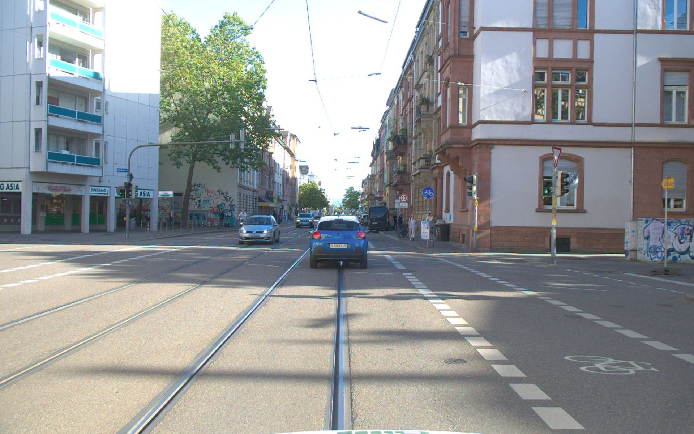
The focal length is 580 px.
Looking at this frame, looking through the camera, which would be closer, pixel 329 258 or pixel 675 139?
pixel 329 258

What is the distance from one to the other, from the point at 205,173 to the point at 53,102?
2463 centimetres

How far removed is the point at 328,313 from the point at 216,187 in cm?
5487

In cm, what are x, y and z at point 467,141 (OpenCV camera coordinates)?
(555, -331, 2821)

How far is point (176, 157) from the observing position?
5161 centimetres

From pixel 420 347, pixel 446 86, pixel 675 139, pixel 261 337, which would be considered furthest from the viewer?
pixel 446 86

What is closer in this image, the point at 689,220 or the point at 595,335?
the point at 595,335

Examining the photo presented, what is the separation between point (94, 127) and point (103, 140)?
3.75ft

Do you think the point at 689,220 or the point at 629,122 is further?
the point at 629,122

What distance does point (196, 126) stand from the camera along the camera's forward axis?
51.3m

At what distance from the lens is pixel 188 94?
166 ft

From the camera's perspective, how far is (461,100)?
3057 centimetres

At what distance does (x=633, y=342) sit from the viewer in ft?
23.8

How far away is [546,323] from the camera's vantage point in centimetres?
854

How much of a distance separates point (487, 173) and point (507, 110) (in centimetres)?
291

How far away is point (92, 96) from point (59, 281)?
3113 centimetres

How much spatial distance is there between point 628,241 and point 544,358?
62.4ft

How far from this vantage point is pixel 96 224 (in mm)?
46818

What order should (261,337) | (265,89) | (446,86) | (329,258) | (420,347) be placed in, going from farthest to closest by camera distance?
(265,89), (446,86), (329,258), (261,337), (420,347)

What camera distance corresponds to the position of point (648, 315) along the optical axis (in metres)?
9.49

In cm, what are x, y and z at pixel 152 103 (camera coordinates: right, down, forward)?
(-1592, -833, 4639)

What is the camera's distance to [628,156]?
2670 cm

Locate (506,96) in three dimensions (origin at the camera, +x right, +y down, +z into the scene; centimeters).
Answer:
(703, -510, 2665)
